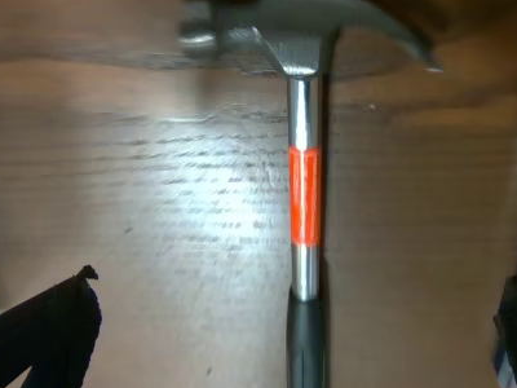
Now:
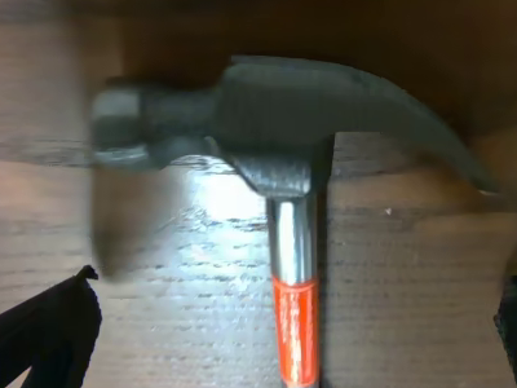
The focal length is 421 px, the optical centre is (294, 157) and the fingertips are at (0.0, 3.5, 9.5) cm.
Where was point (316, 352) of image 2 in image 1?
[318, 216]
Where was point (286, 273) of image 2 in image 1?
[299, 140]
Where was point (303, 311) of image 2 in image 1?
[310, 174]
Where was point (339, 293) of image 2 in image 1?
[336, 178]
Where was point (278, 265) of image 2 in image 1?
[293, 134]
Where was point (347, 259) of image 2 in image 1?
[342, 148]
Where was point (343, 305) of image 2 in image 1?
[339, 189]
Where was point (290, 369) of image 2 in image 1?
[299, 228]
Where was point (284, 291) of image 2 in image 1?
[297, 156]
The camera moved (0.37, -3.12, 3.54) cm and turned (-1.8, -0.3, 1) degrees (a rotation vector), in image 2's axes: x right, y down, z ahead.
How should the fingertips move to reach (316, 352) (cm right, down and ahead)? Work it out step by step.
In image 1: (318, 216)
Lens distortion: small
Corrected for the turn = (318, 216) rotated by (1.8, 0.3, -1) degrees = (321, 202)
Disparity in y = 202 - 352 = -150 px
Pixels from centre = 202 - 157 = 45 px
Depth = (focal length * move down - pixels from centre * move ahead) / disparity = (421 * (-3.12) - 45 * 3.54) / (-150) = (-1313.52 - 159.3) / (-150) = -1472.82 / (-150) = 9.8 cm
Right of the camera = (x - centre x) * depth / focal length = (316 - 294) * 9.8 / 421 = 0.5 cm
Down from the camera = (y - centre y) * depth / focal length = (352 - 157) * 9.8 / 421 = 4.5 cm
Offset = (right, down, depth) - fingertips = (0.5, 4.5, 9.8) - (0.0, 3.5, 9.5) = (0.5, 1.0, 0.3) cm
If I closed now, would that point be between the fingertips? maybe
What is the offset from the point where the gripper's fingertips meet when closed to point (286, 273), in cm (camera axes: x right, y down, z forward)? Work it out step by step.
In image 1: (299, 140)
Lens distortion: small
Corrected for the turn = (299, 140) rotated by (1.8, 0.3, -1) degrees = (301, 127)
Disparity in y = 127 - 273 = -146 px
Pixels from centre = 127 - 157 = -30 px
Depth = (focal length * move down - pixels from centre * move ahead) / disparity = (421 * (-3.12) - (-30) * 3.54) / (-146) = (-1313.52 - (-106.2)) / (-146) = -1207.32 / (-146) = 8.3 cm
Right of the camera = (x - centre x) * depth / focal length = (286 - 294) * 8.3 / 421 = -0.2 cm
Down from the camera = (y - centre y) * depth / focal length = (273 - 157) * 8.3 / 421 = 2.3 cm
Offset = (right, down, depth) - fingertips = (-0.2, 2.3, 8.3) - (0.0, 3.5, 9.5) = (-0.2, -1.2, -1.2) cm
If I closed now, would that point be between the fingertips? maybe
